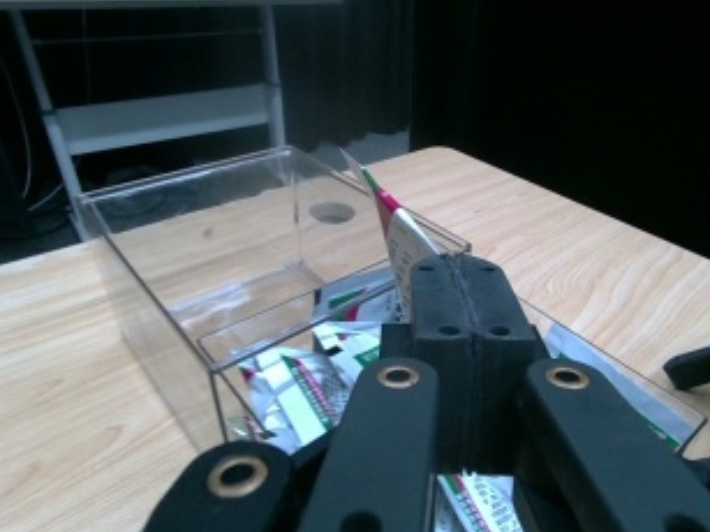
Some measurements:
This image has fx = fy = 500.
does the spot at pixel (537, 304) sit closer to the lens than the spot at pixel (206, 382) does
No.

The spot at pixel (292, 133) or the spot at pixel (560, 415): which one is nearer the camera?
The spot at pixel (560, 415).

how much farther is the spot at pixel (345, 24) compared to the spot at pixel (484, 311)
2036 mm.

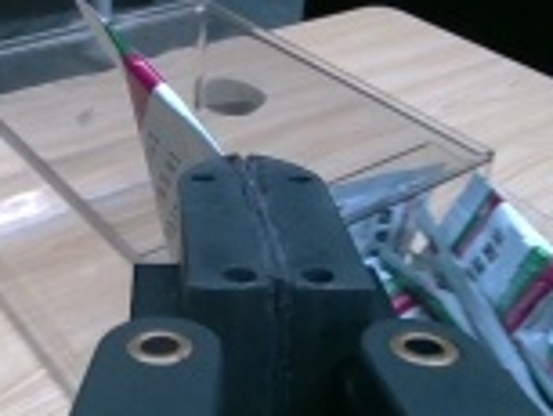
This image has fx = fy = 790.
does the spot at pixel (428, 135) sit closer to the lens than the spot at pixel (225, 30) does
Yes.

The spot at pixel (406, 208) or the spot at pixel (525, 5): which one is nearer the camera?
The spot at pixel (406, 208).

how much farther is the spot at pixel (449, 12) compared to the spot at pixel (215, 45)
1042 mm.

